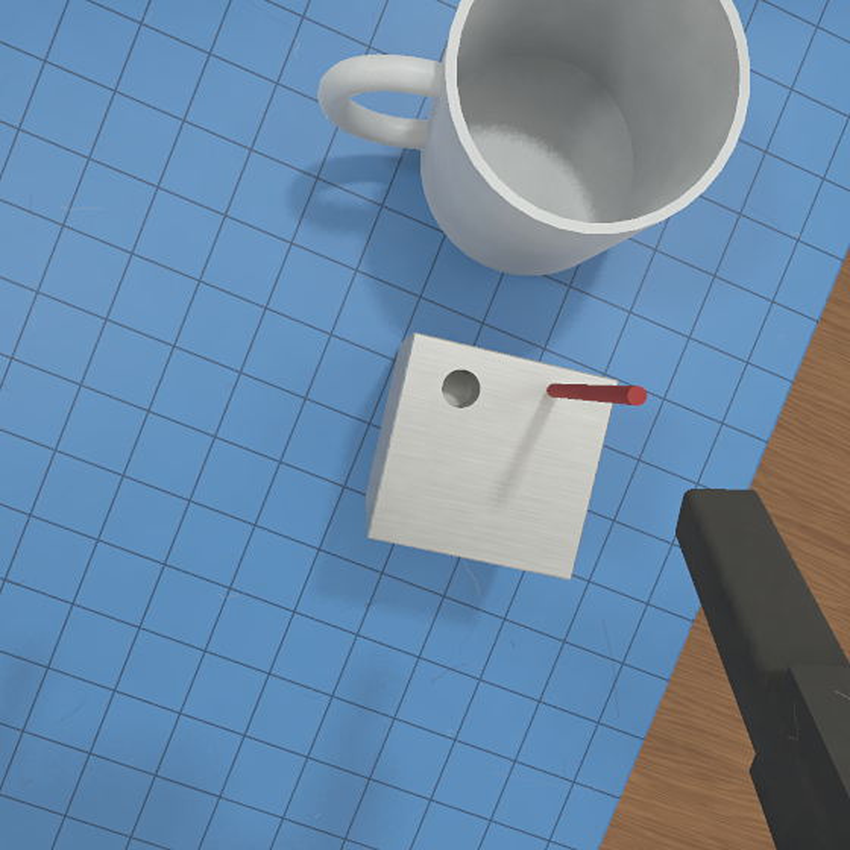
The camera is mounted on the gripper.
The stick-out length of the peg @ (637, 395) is 67 millimeters.
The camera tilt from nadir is 6°.
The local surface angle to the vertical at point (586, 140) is 90°.
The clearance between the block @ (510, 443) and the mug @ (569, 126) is 37 millimeters.
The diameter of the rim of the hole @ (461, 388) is 11 millimeters.
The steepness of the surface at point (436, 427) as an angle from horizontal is 0°.
